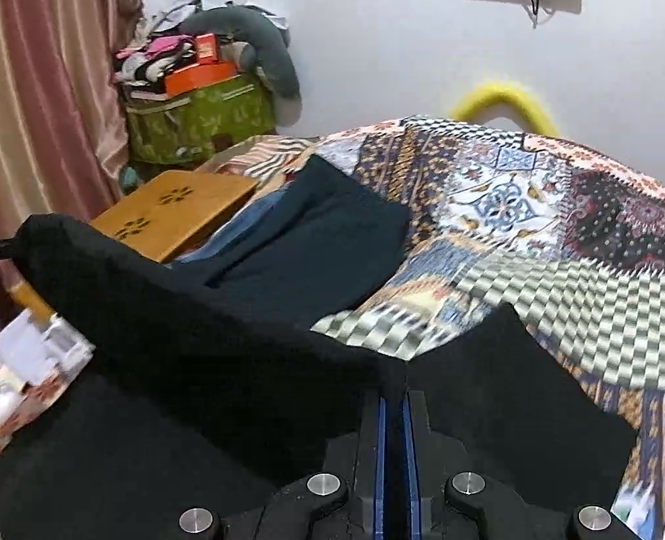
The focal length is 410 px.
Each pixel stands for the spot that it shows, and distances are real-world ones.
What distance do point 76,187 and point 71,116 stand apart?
31.5cm

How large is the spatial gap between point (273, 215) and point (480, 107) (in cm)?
109.2

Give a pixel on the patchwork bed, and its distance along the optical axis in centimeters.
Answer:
(628, 292), 40.2 centimeters

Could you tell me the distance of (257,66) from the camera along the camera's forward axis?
1547mm

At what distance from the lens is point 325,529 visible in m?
0.07

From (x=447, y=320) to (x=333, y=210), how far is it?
0.27m

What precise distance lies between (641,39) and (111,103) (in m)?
2.12

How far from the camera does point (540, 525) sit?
5.9 centimetres

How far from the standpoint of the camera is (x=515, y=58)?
116.3cm

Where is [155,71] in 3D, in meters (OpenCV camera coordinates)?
(-0.733, -0.804, 1.389)

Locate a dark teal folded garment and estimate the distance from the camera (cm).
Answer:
(320, 239), 54.2 cm

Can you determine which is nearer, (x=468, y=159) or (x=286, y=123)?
(x=468, y=159)

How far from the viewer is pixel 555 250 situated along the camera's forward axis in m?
0.51

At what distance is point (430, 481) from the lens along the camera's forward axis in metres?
0.07

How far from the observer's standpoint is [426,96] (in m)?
1.42

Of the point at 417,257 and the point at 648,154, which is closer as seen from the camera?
the point at 417,257

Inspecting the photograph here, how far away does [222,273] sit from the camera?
0.51 metres

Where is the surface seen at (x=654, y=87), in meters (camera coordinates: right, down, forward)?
(1.029, -0.649, 0.931)
